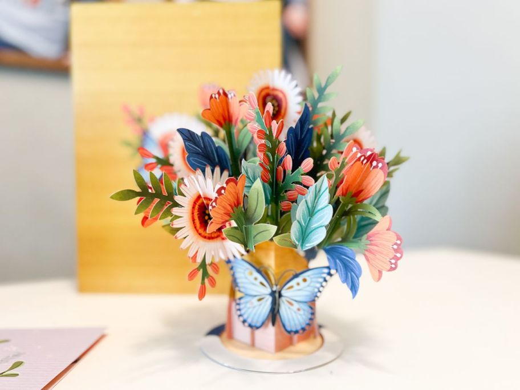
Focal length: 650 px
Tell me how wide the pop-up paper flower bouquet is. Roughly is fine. 203 millimeters
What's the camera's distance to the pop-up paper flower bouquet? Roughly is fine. 524 millimeters
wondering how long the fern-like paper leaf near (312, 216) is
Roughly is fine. 57 millimeters
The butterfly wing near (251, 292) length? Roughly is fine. 59 millimeters
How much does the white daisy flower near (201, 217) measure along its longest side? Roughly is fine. 70 millimeters
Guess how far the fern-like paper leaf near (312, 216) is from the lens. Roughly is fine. 481 millimeters
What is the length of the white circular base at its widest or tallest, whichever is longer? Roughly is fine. 116 millimeters
